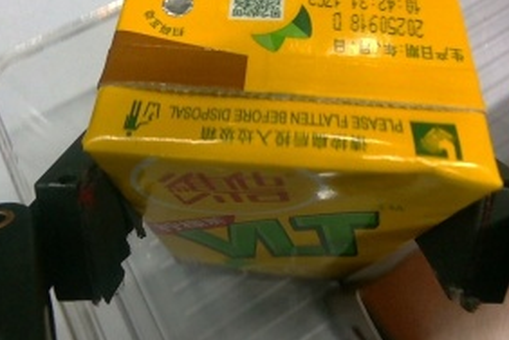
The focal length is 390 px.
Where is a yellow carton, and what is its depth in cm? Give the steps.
Pixel: (289, 134)
Edge pixels: (92, 115), (490, 139)
Size in pixels = √((490 − 92)² + (139 − 115)²) = 399 px
Real size ≈ 6.5 cm
Depth = focal length × real size / size in pixels = 390 × 6.5 / 399 = 6.4 cm
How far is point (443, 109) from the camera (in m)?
0.065
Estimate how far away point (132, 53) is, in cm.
7.2
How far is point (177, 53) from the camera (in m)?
0.071
